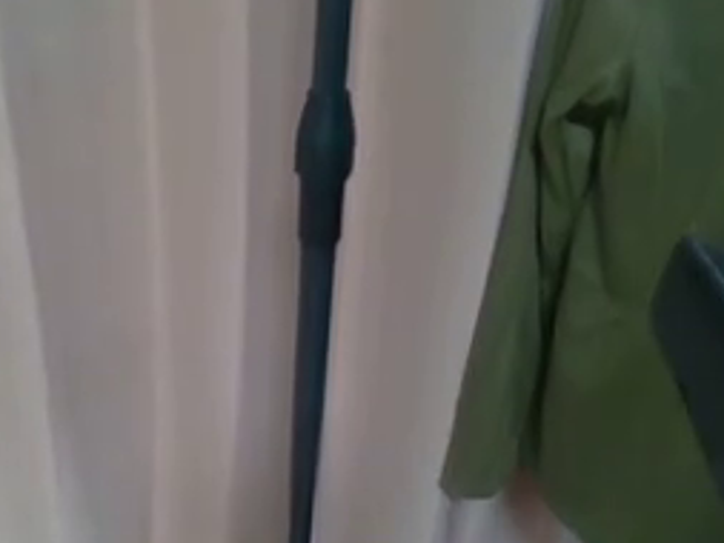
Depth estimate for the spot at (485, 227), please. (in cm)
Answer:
Looks like 74.6 centimeters.
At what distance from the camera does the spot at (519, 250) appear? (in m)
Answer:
Roughly 0.727 meters from the viewpoint.
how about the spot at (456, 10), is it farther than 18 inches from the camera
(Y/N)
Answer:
Y.
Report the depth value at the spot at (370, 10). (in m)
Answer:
Maybe 0.653 meters.
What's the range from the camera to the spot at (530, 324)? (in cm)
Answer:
Roughly 75.2 centimeters from the viewpoint.
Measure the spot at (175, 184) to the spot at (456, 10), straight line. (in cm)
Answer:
My estimate is 23.7 centimeters.
